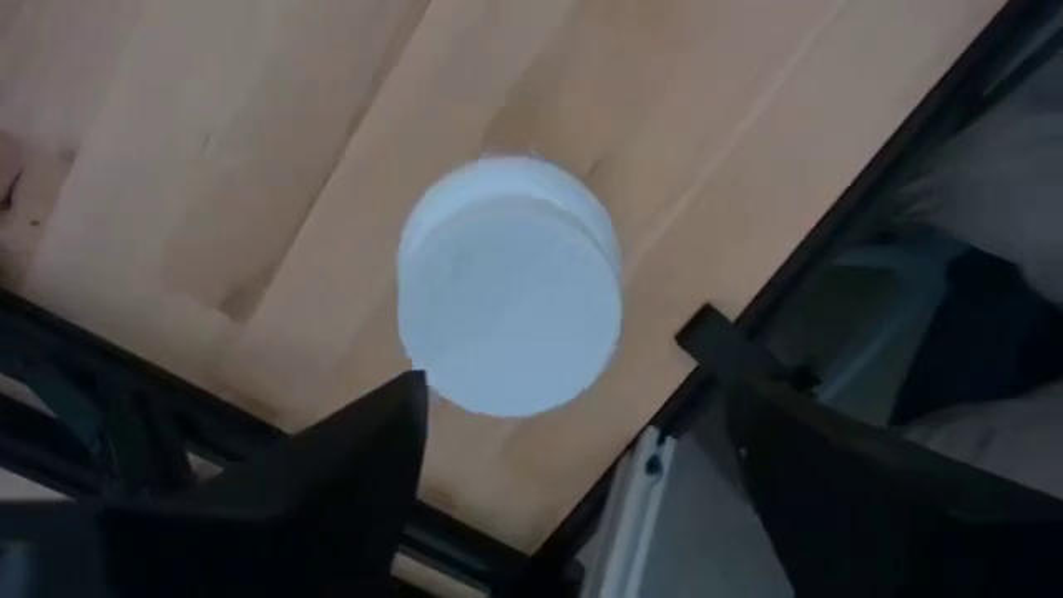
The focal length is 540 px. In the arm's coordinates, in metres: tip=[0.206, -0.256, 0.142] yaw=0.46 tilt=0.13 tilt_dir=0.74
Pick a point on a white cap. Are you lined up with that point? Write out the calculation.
White cap: at (510, 248)
Going straight down, the gripper lands at: (563, 349)
Gap right in the picture ≈ -0.012 m
Gap up in the picture ≈ 0.025 m
Picture right, in the arm's axes = (cos(yaw), sin(yaw)) = (cos(0.46), sin(0.46)) = (0.896, 0.444)
Picture up, in the arm's axes = (-sin(yaw), cos(yaw)) = (-0.444, 0.896)
Move = gap right × picture right + gap up × picture up = -0.012 × (0.896, 0.444) + 0.025 × (-0.444, 0.896) = (-0.022, 0.017) m
Goal = tip + move = (0.206, -0.256) + (-0.022, 0.017) = (0.184, -0.239) m
Length of the move = √((-0.022)² + 0.017²) = 0.028 m
Lined up (within 0.02 m)? 0.028 ≥ 0.02, so no
